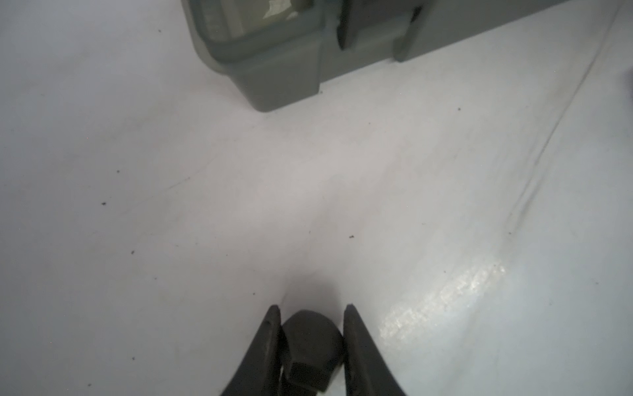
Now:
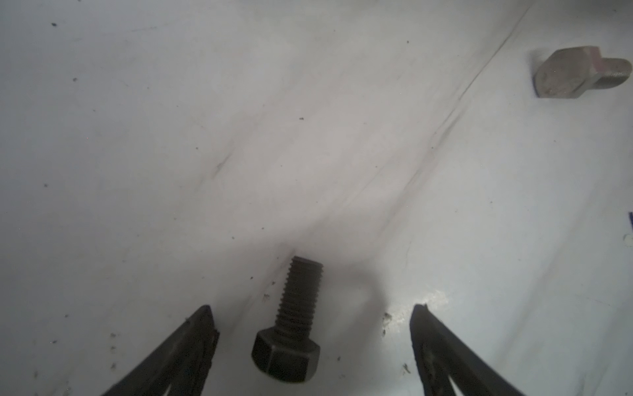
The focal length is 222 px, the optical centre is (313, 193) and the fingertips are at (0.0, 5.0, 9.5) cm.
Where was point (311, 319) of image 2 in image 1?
out of view
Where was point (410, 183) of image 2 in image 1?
[488, 281]
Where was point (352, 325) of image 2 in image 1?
out of view
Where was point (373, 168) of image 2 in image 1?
[441, 274]
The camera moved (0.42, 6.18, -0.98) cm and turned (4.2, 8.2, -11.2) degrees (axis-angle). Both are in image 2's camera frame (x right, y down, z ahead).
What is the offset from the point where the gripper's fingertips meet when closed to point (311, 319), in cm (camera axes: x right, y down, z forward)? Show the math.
In image 1: out of view, so can't triangulate
Depth ≈ 9.0 cm
Right of the camera ≈ -0.1 cm
Down from the camera ≈ 4.8 cm
From the fingertips = (right, down, depth) - fingertips = (-0.1, 4.8, 9.0) - (0.0, 5.0, 9.5) = (-0.1, -0.2, -0.5) cm
Between the fingers? yes
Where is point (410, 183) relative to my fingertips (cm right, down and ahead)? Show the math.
In image 1: (488, 281)
Lens distortion: small
Corrected for the turn = (488, 281) rotated by (-4.2, -8.2, 11.2) degrees = (427, 319)
Disparity in y = 319 - 183 = 136 px
Pixels from centre = 319 - 193 = 126 px
Depth = (focal length · move down - pixels from centre · move ahead) / disparity = (222 · 6.18 - 126 · (-0.98)) / 136 = (1371.96 - (-123.48)) / 136 = 1495.44 / 136 = 11.0 cm
Right of the camera = (x - centre x) · depth / focal length = (410 - 313) · 11.0 / 222 = 4.8 cm
Down from the camera = (y - centre y) · depth / focal length = (183 - 193) · 11.0 / 222 = -0.5 cm
From the fingertips = (right, down, depth) - fingertips = (4.8, -0.5, 11.0) - (0.0, 5.0, 9.5) = (4.8, -5.5, 1.5) cm
Between the fingers? no
